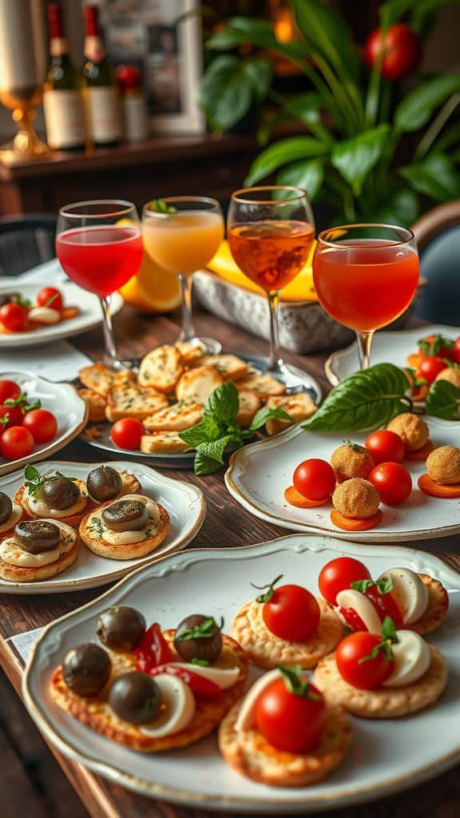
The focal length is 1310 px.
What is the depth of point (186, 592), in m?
0.884
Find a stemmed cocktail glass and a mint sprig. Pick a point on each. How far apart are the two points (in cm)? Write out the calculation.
Stemmed cocktail glass: pixel (365, 276), depth ≈ 109.0 cm
Mint sprig: pixel (224, 428), depth ≈ 108.0 cm
Difference in the image plane ≈ 17.3 cm
Depth difference = 109.0 - 108.0 = 1.0 cm
Straight-line distance = √(difference in the image plane² + depth difference²) = √(17.3² + 1.0²) = 17.3 cm
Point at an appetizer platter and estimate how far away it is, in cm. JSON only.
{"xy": [184, 401], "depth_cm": 114.2}
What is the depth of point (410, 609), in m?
0.832
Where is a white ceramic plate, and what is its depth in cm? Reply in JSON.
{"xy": [383, 350], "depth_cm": 127.5}
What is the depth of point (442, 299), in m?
1.652
